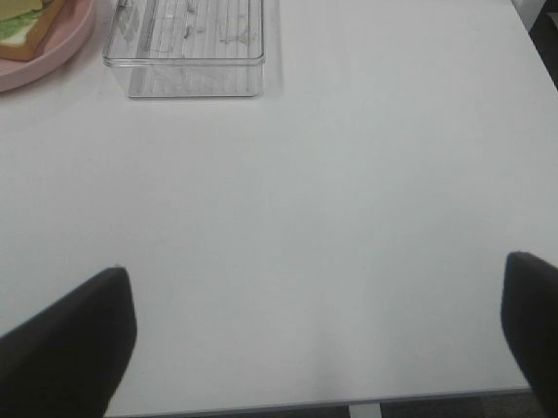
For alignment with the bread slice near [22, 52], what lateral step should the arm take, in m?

Left by 0.252 m

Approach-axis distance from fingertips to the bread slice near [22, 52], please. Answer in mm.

354 mm

